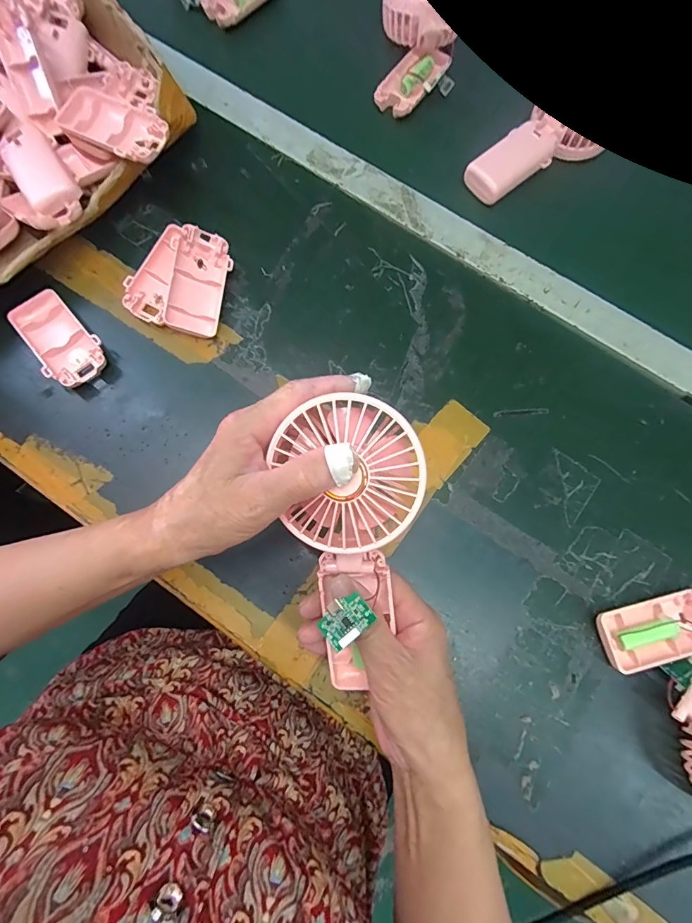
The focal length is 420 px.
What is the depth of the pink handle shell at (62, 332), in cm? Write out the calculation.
Endpoints: (32, 296), (88, 382)
Actual span ≈ 9.0 cm
Apparent span = √((88 - 32)² + (382 - 296)²) = 103 px
Distance from the camera = focal length × actual span / apparent span = 420 × 9.0 / 103 = 36.7 cm
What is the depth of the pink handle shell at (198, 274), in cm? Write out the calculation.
Endpoints: (208, 232), (183, 332)
Actual span ≈ 9.3 cm
Apparent span = √((208 - 183)² + (332 - 232)²) = 103 px
Distance from the camera = focal length × actual span / apparent span = 420 × 9.3 / 103 = 37.9 cm
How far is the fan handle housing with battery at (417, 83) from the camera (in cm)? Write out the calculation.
Endpoints: (439, 50), (383, 112)
Actual span ≈ 9.0 cm
Apparent span = √((439 - 383)² + (112 - 50)²) = 84 px
Distance from the camera = focal length × actual span / apparent span = 420 × 9.0 / 84 = 45.0 cm
